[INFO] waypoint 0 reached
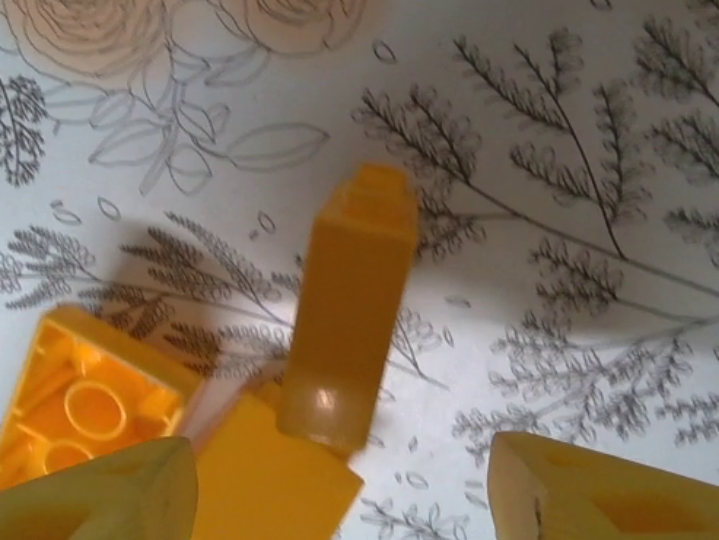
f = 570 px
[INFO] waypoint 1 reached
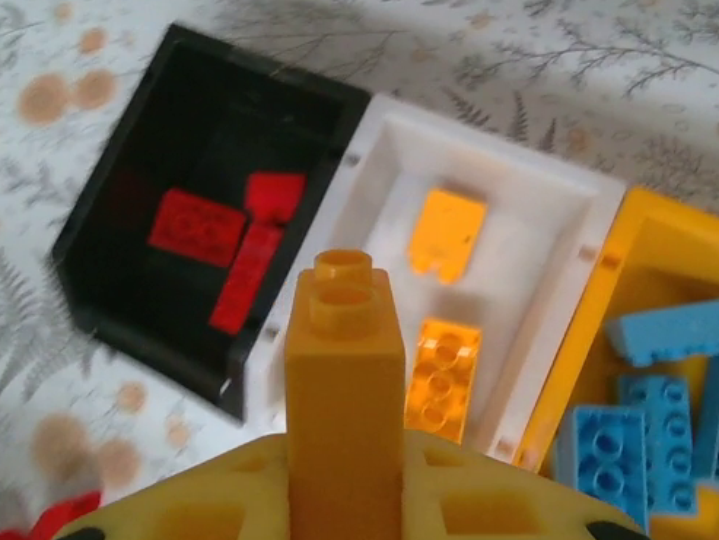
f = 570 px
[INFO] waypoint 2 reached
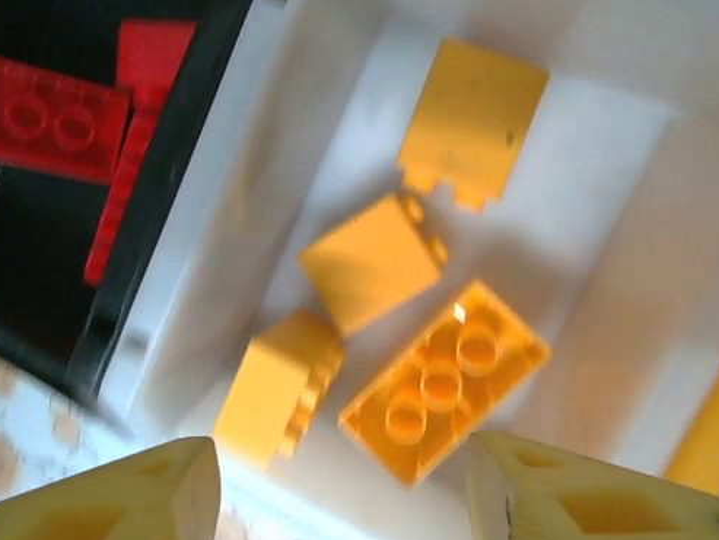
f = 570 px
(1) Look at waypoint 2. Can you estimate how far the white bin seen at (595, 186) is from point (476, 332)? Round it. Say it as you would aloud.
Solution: six centimetres
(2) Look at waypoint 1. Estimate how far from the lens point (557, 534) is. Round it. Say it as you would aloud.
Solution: six centimetres
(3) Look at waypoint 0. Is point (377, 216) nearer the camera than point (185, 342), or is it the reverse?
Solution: point (377, 216)
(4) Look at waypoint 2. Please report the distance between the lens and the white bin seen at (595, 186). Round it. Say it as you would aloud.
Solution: nineteen centimetres
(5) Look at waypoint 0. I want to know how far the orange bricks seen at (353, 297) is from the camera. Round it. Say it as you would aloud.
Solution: nine centimetres
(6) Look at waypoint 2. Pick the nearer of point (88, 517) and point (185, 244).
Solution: point (88, 517)
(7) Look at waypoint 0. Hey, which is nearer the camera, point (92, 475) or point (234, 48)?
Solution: point (92, 475)
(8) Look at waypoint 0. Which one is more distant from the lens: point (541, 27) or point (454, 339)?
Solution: point (454, 339)
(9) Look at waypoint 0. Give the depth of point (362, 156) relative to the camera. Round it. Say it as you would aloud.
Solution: eleven centimetres
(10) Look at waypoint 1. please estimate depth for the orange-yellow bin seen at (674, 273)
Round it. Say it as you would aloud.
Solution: thirty centimetres
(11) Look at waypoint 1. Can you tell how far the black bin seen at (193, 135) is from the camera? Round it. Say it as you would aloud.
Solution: thirty-four centimetres
